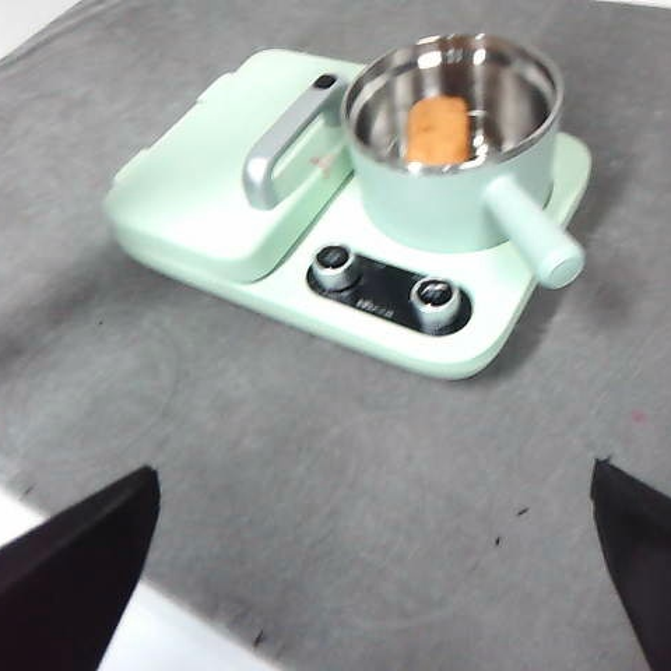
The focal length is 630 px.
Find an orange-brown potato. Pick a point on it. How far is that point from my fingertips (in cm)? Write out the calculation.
Where the fingertips would meet: at (379, 485), depth ≈ 12.3 cm
Orange-brown potato: at (436, 129), depth ≈ 43.9 cm
Forward = object depth − fingertip depth = 43.9 − 12.3 = 31.6 cm
Right of the fingertips ≈ 4.2 cm
Down from the fingertips ≈ -17.2 cm
Straight-line distance = √(forward² + right² + down²) = √(31.6² + 4.2² + (-17.2)²) = 36.2 cm
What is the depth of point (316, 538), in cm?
42.3
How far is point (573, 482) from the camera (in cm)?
41.9
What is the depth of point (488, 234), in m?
0.46
